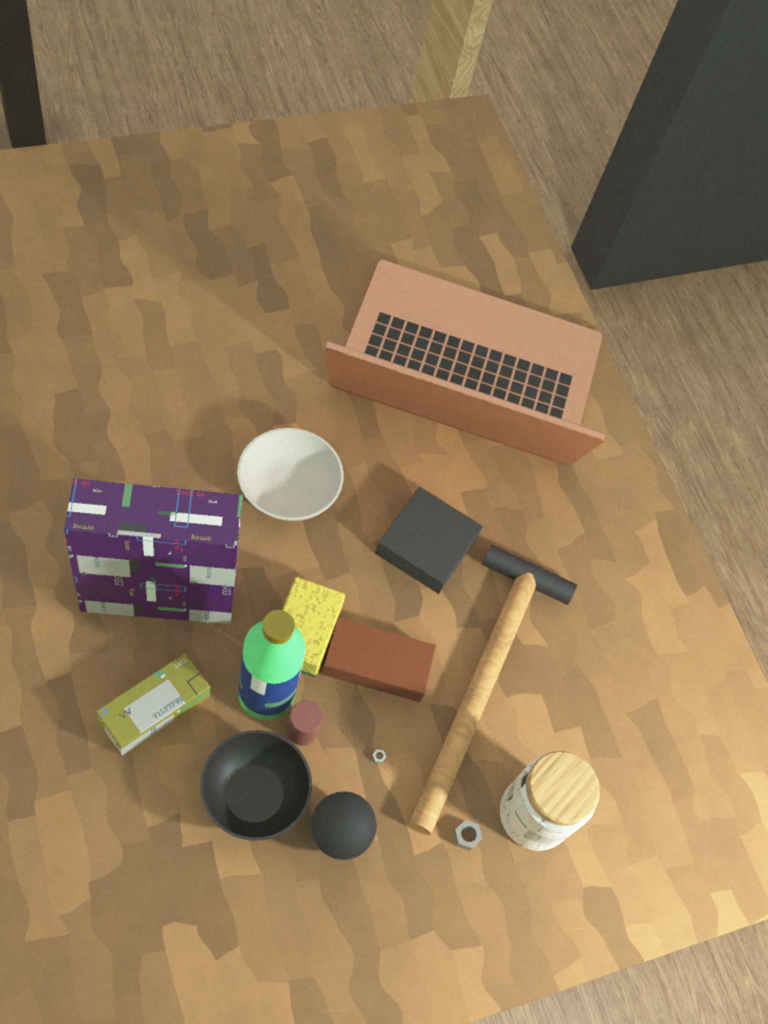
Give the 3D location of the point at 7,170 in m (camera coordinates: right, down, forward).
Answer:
(-0.498, -0.452, 1.541)

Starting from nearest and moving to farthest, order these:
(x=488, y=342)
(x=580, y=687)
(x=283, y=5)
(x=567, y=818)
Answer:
1. (x=567, y=818)
2. (x=580, y=687)
3. (x=488, y=342)
4. (x=283, y=5)

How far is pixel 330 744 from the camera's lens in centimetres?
124.0

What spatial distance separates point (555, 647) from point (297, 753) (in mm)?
332

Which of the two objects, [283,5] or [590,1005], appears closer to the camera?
[590,1005]

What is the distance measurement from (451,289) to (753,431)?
3.601ft

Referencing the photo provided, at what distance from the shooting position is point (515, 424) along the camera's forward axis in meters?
1.319

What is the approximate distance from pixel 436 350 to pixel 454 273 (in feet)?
0.473

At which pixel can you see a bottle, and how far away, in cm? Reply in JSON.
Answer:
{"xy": [271, 666], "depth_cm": 111.8}

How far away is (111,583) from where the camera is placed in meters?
1.200

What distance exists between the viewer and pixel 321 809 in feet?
3.782

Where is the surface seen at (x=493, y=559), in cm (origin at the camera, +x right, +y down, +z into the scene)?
(12.7, 5.5, 134.8)

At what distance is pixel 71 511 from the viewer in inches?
43.60

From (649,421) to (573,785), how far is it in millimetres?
1361

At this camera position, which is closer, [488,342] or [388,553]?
[388,553]

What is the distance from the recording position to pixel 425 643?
50.38 inches

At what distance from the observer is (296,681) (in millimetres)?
1181

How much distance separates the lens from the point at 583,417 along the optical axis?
4.855ft

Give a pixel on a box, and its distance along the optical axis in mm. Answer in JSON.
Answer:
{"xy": [153, 550], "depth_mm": 1130}
